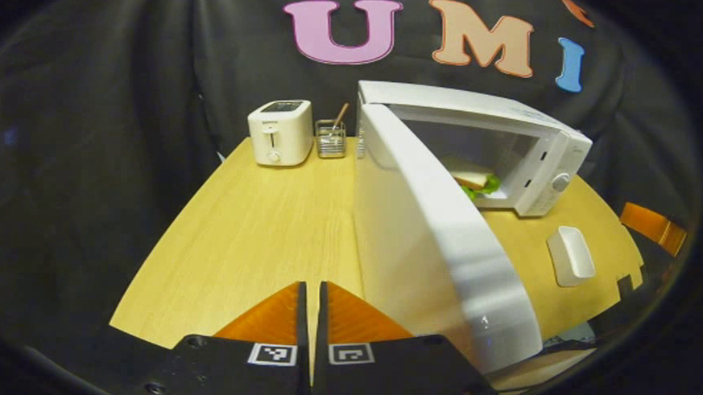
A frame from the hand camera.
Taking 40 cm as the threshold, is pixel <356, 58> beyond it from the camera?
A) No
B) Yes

B) Yes

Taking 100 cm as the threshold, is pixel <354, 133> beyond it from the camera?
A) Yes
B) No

B) No

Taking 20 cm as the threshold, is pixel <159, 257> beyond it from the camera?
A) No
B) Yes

B) Yes

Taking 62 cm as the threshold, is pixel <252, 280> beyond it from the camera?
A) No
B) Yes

A) No

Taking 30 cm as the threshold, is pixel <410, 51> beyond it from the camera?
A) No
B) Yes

B) Yes

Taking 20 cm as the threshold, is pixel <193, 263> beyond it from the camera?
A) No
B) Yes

B) Yes

